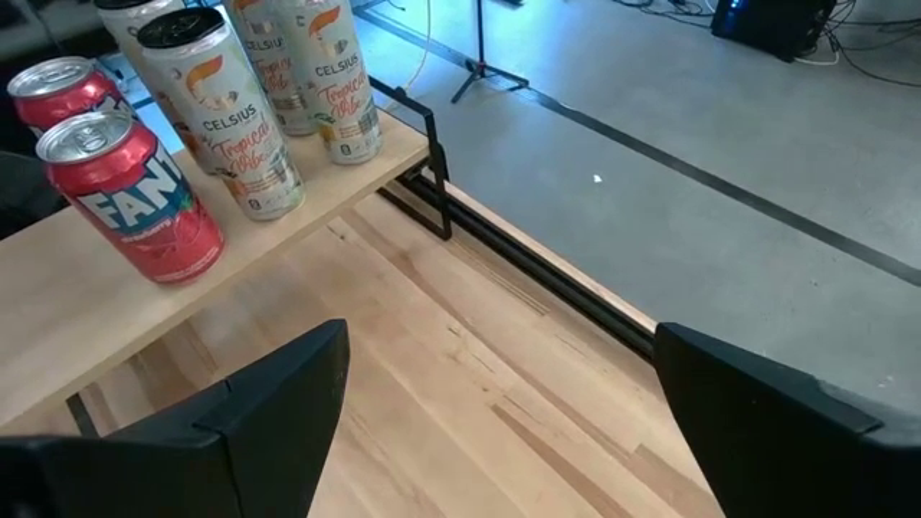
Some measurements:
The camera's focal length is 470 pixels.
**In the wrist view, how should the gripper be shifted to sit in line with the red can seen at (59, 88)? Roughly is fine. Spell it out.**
left: twelve inches / up: two inches

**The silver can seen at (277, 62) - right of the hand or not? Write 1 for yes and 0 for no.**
0

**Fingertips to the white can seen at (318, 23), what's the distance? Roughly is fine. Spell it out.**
thirteen inches

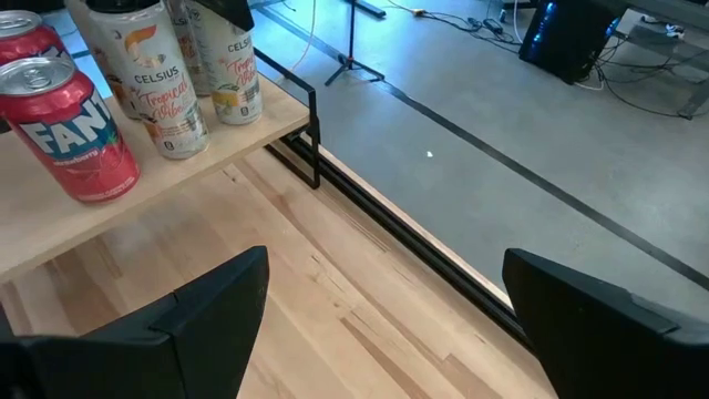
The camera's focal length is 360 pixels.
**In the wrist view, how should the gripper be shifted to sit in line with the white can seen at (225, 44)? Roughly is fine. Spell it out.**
left: six inches / up: three inches

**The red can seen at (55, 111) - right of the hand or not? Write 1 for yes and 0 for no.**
0

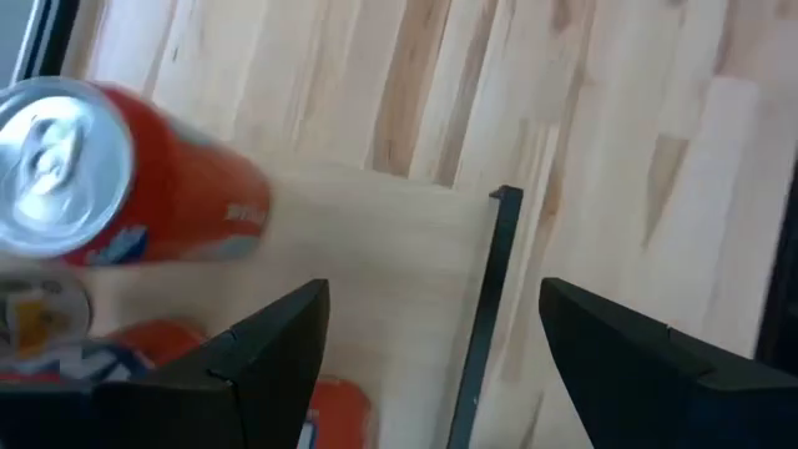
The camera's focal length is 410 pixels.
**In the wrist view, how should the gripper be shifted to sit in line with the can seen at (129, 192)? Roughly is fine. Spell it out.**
left: four inches / up: one inch

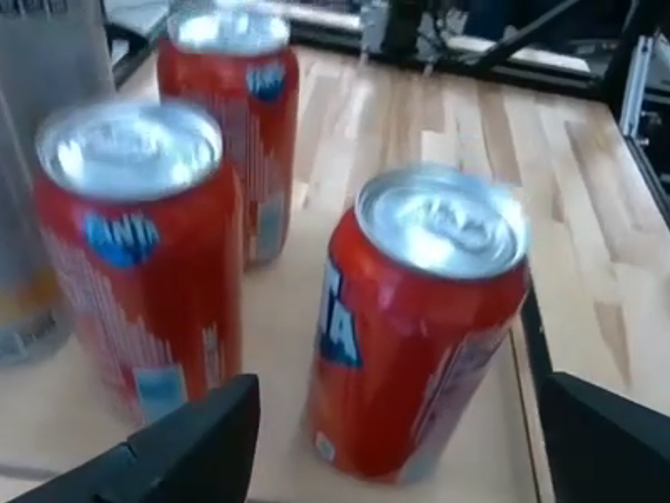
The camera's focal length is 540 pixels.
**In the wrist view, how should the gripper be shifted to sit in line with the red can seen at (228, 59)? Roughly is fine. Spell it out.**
left: three inches / up: three inches

